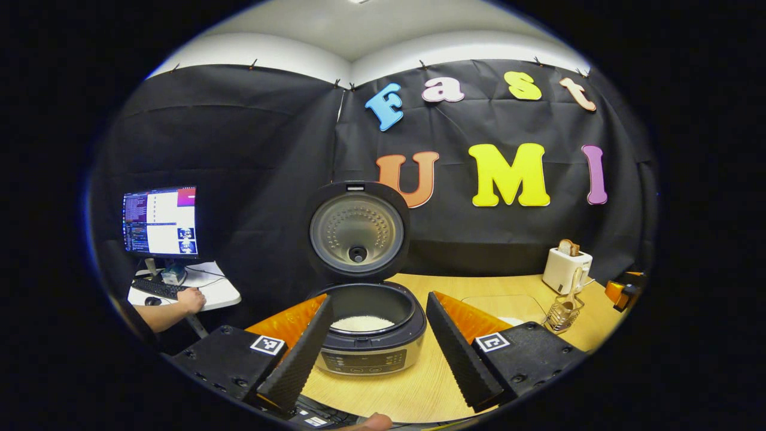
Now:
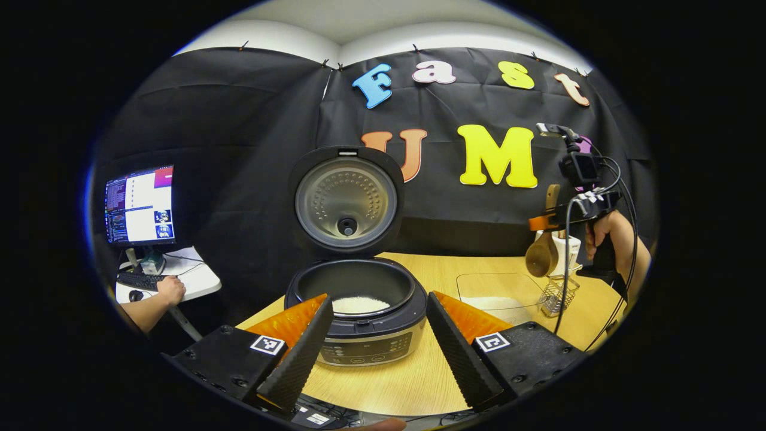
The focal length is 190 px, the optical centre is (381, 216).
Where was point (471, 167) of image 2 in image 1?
[483, 189]
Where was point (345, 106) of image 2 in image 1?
[359, 128]
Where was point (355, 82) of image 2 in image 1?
[368, 104]
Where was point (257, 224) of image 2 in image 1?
[276, 243]
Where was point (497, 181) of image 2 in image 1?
[509, 201]
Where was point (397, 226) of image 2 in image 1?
[405, 253]
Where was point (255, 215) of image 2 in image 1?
[275, 234]
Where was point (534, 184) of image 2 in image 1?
[546, 202]
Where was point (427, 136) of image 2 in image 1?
[439, 158]
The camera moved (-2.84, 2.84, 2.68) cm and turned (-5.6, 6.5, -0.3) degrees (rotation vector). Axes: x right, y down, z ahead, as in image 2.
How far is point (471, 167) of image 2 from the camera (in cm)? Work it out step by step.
Match in image 1: (483, 189)
Lens distortion: too large to triangulate
Depth ≈ 66.7 cm
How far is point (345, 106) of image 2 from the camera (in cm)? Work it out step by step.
Match in image 1: (359, 128)
Lens distortion: too large to triangulate
Depth ≈ 89.8 cm
